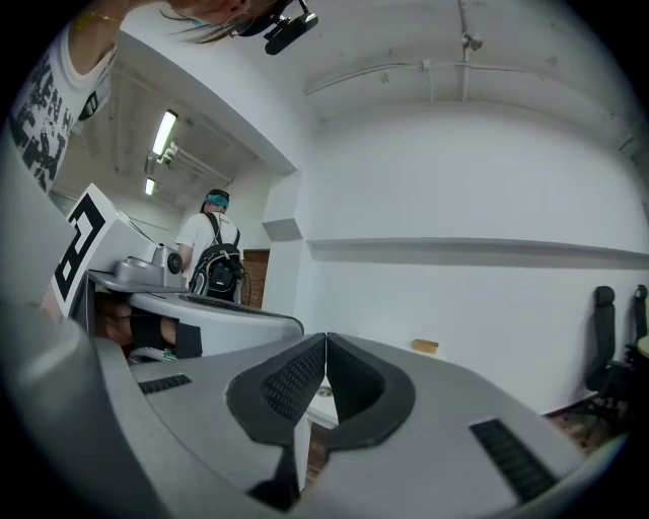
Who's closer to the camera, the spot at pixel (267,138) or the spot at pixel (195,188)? spot at pixel (267,138)
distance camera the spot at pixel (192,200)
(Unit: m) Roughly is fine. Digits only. 3.9
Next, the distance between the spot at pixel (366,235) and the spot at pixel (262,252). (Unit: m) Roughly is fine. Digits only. 1.4
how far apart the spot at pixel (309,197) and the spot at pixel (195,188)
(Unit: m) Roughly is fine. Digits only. 4.2
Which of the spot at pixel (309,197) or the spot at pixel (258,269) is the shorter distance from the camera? spot at pixel (309,197)
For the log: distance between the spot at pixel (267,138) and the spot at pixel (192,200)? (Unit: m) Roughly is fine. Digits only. 4.9
